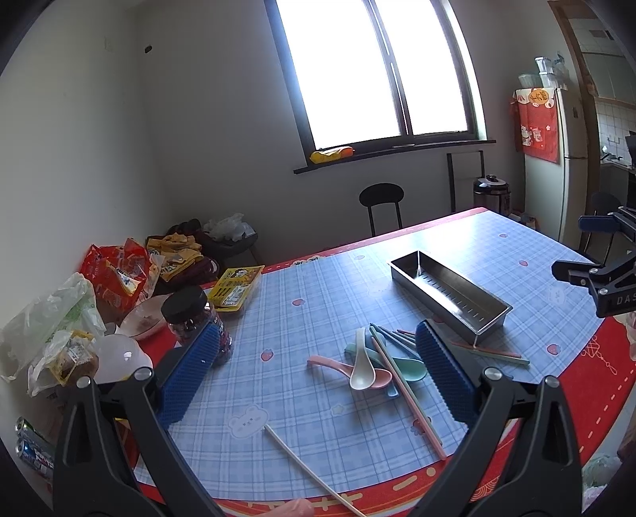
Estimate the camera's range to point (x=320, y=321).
47.5 cm

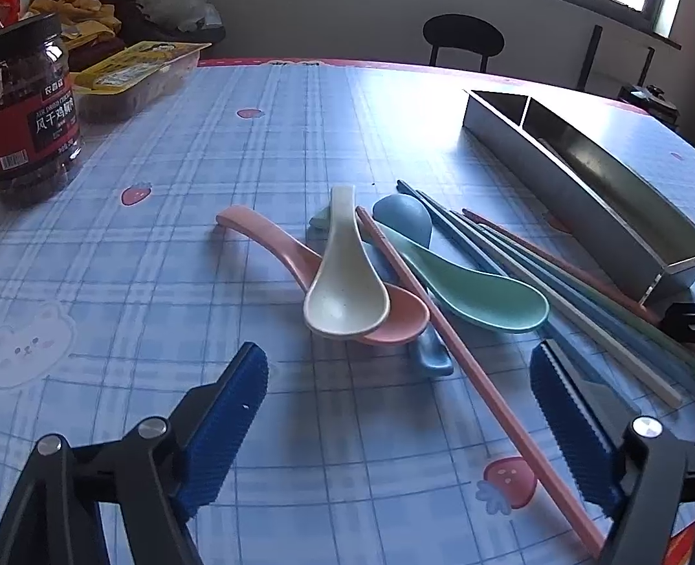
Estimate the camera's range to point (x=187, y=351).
17.8 cm

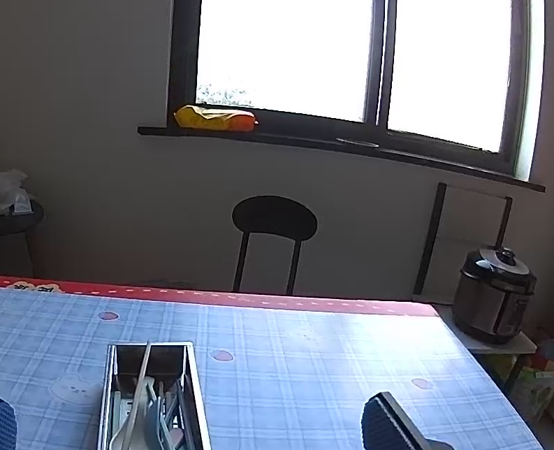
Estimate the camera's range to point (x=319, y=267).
150.8 cm

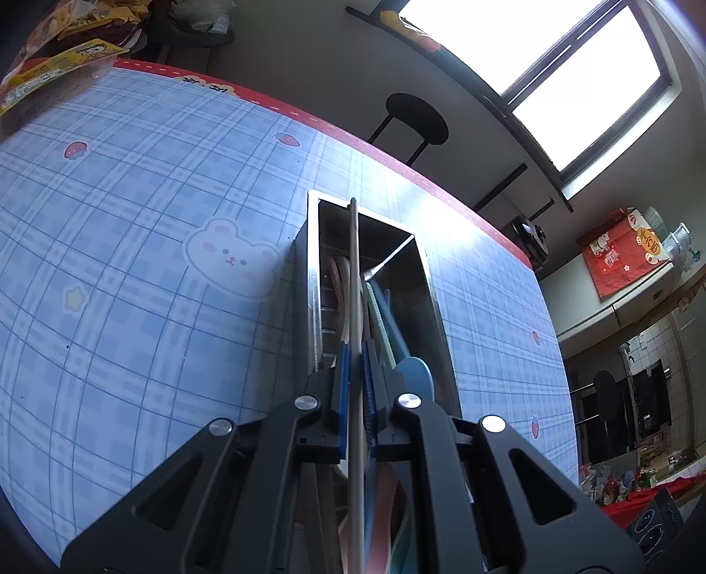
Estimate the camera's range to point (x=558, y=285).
140.6 cm

